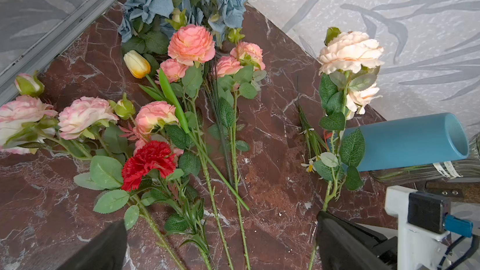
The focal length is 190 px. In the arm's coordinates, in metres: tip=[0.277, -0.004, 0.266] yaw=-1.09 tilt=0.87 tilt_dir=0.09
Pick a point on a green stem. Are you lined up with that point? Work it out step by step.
Green stem: at (144, 212)
Going straight down, the gripper lands at: (162, 203)
Error right in the picture ≈ -0.021 m
Error up in the picture ≈ -0.012 m
Picture right, in the arm's axes = (cos(yaw), sin(yaw)) = (cos(-1.09), sin(-1.09)) = (0.462, -0.887)
Picture up, in the arm's axes = (-sin(yaw), cos(yaw)) = (0.887, 0.462)
Move = error right × picture right + error up × picture up = -0.021 × (0.462, -0.887) + (-0.012) × (0.887, 0.462) = (-0.020, 0.013) m
Goal = tip + move = (0.277, -0.004) + (-0.020, 0.013) = (0.257, 0.009) m
Distance to move = √((-0.020)² + 0.013²) = 0.024 m
Lined up (within 0.02 m)? 0.024 ≥ 0.02, so no
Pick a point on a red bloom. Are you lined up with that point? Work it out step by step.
Red bloom: at (152, 156)
Going straight down, the gripper lands at: (162, 203)
Error right in the picture ≈ -0.023 m
Error up in the picture ≈ 0.054 m
Picture right, in the arm's axes = (cos(yaw), sin(yaw)) = (cos(-1.09), sin(-1.09)) = (0.462, -0.887)
Picture up, in the arm's axes = (-sin(yaw), cos(yaw)) = (0.887, 0.462)
Move = error right × picture right + error up × picture up = -0.023 × (0.462, -0.887) + 0.054 × (0.887, 0.462) = (0.037, 0.045) m
Goal = tip + move = (0.277, -0.004) + (0.037, 0.045) = (0.314, 0.041) m
Distance to move = √(0.037² + 0.045²) = 0.058 m
Lined up (within 0.02 m)? 0.058 ≥ 0.02, so no
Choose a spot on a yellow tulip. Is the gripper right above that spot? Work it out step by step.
Yellow tulip: at (138, 66)
Going straight down, the gripper lands at: (162, 203)
Error right in the picture ≈ -0.053 m
Error up in the picture ≈ 0.198 m
Picture right, in the arm's axes = (cos(yaw), sin(yaw)) = (cos(-1.09), sin(-1.09)) = (0.462, -0.887)
Picture up, in the arm's axes = (-sin(yaw), cos(yaw)) = (0.887, 0.462)
Move = error right × picture right + error up × picture up = -0.053 × (0.462, -0.887) + 0.198 × (0.887, 0.462) = (0.151, 0.138) m
Goal = tip + move = (0.277, -0.004) + (0.151, 0.138) = (0.428, 0.134) m
Distance to move = √(0.151² + 0.138²) = 0.205 m
Lined up (within 0.02 m)? 0.205 ≥ 0.02, so no
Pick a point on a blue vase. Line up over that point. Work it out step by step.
Blue vase: at (421, 139)
Going straight down, the gripper lands at: (162, 203)
Error right in the picture ≈ 0.399 m
Error up in the picture ≈ 0.090 m
Picture right, in the arm's axes = (cos(yaw), sin(yaw)) = (cos(-1.09), sin(-1.09)) = (0.462, -0.887)
Picture up, in the arm's axes = (-sin(yaw), cos(yaw)) = (0.887, 0.462)
Move = error right × picture right + error up × picture up = 0.399 × (0.462, -0.887) + 0.090 × (0.887, 0.462) = (0.264, -0.312) m
Goal = tip + move = (0.277, -0.004) + (0.264, -0.312) = (0.541, -0.316) m
Distance to move = √(0.264² + (-0.312)²) = 0.409 m
Lined up to begin with (within 0.02 m)? 0.409 ≥ 0.02, so no
